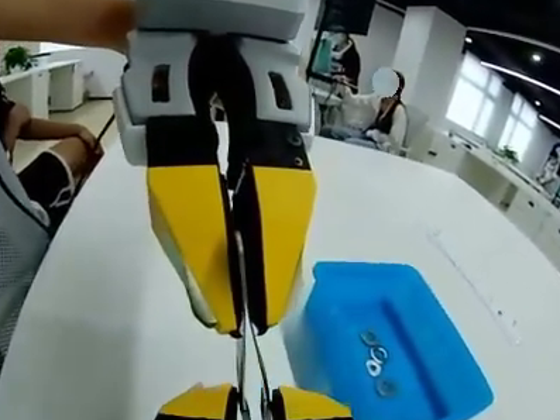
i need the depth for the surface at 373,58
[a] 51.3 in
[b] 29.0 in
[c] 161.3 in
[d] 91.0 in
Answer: c
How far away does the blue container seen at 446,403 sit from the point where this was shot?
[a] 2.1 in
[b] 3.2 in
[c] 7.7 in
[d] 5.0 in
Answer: c
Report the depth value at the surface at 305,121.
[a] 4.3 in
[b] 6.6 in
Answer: a
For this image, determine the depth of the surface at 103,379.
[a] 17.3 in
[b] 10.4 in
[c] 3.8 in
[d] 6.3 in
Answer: d
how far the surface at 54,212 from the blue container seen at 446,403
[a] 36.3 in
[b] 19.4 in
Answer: a
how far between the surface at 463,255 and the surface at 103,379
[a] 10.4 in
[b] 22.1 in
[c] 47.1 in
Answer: b
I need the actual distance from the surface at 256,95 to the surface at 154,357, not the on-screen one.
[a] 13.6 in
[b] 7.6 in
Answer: b
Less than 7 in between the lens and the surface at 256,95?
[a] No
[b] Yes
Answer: b
